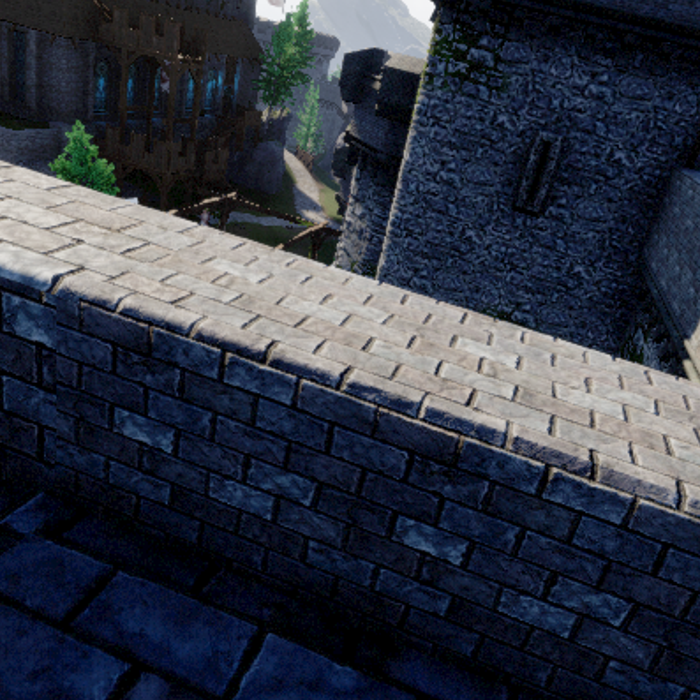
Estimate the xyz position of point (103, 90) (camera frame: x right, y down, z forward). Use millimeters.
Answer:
(-18366, -19653, 42732)

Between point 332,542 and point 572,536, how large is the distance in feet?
2.88

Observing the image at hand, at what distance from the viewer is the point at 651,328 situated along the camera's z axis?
13.9 metres

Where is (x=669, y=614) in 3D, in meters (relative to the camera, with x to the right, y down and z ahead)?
(1.06, 0.86, 1.87)

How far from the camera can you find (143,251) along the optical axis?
8.42ft

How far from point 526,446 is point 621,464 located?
32cm

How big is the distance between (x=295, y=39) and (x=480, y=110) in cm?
5619

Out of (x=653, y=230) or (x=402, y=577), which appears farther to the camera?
(x=653, y=230)

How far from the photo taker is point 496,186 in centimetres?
1624

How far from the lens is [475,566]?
6.78 ft

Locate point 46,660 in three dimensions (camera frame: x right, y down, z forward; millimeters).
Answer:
(-969, 990, 2133)

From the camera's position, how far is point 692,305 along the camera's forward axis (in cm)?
999

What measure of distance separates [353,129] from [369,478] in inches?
901

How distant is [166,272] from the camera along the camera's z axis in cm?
243

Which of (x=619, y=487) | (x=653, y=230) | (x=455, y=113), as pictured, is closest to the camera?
(x=619, y=487)

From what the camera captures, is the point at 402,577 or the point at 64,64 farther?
the point at 64,64

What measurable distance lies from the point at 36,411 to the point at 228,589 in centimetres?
105

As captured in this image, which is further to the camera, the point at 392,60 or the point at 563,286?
the point at 392,60

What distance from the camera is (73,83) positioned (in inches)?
1576

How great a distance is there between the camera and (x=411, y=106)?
63.0ft

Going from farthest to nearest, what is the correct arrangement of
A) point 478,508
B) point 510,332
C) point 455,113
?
point 455,113 → point 510,332 → point 478,508

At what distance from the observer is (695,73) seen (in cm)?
1310

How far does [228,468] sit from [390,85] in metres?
19.7
